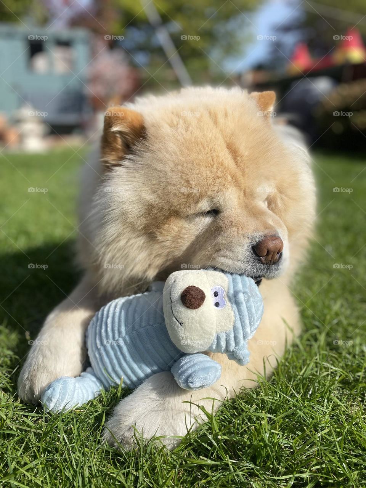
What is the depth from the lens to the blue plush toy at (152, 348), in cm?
47.8
